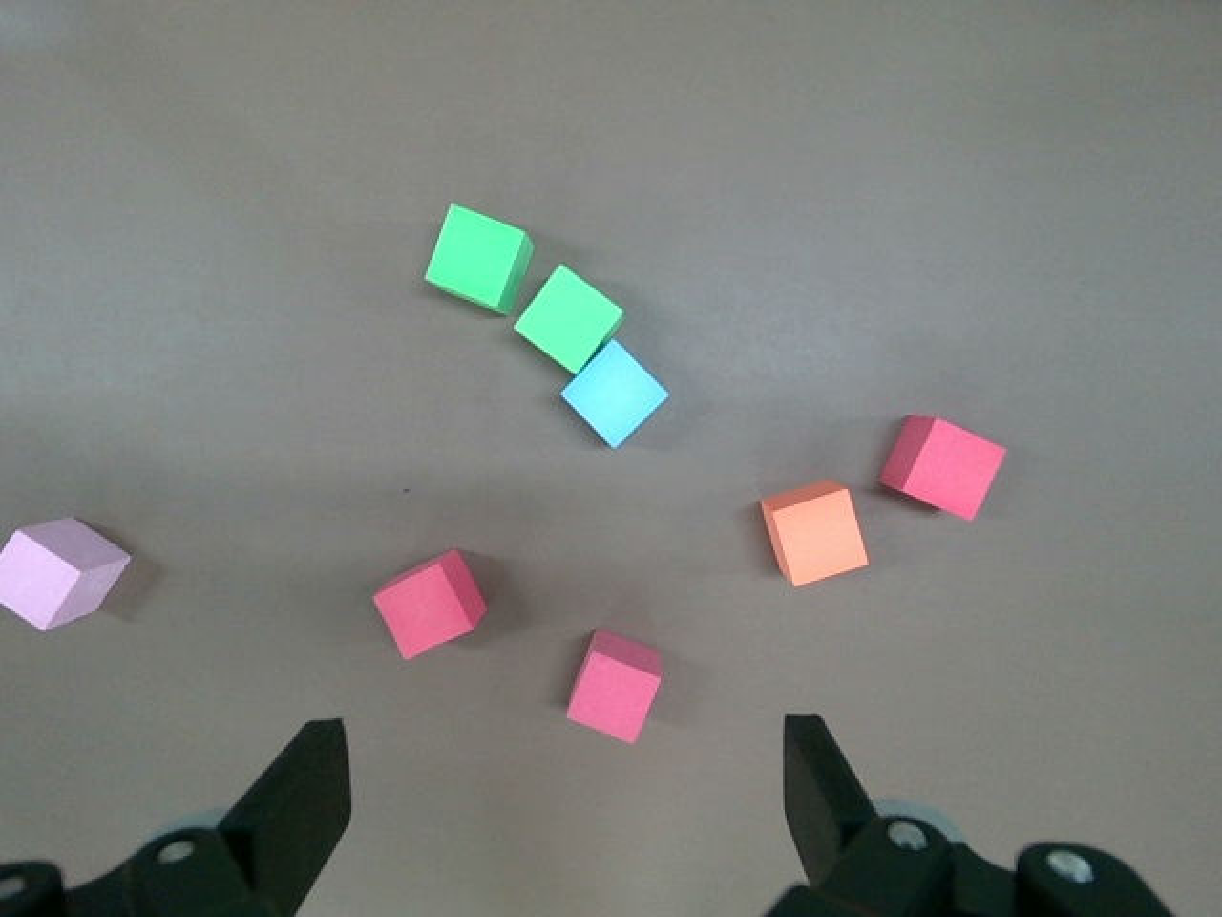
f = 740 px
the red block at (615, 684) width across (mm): 64
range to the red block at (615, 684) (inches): 22.8
